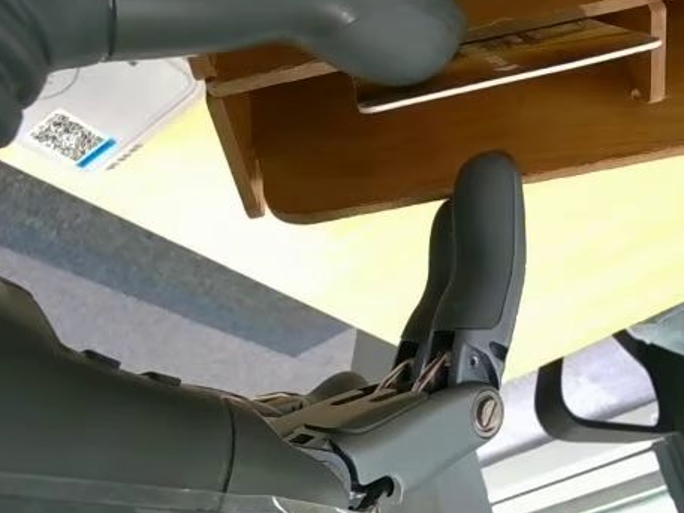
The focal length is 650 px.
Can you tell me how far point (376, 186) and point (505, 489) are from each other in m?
4.328

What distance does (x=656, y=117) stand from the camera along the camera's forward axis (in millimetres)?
151

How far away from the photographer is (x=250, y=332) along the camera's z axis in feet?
7.163

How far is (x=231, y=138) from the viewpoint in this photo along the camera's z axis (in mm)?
150

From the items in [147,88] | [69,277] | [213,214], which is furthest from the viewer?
[69,277]

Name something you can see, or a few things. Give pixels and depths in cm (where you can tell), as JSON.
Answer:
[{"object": "room key card", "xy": [532, 48]}, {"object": "QR label", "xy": [74, 132], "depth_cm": 27.2}]

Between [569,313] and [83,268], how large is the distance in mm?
1534

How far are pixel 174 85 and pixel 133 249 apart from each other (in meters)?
1.557

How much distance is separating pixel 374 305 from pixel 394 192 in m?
0.320

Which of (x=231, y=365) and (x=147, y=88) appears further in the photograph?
(x=231, y=365)

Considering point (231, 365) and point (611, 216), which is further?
point (231, 365)

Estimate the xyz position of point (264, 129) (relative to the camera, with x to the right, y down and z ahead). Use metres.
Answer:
(-0.019, -0.033, 0.171)

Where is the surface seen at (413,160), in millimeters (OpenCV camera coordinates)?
(18, -24, 158)

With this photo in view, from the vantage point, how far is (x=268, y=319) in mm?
2120

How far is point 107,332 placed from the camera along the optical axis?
6.846ft

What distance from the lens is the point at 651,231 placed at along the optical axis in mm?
433

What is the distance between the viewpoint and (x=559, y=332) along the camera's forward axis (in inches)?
21.50

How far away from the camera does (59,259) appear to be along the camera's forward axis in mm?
1750
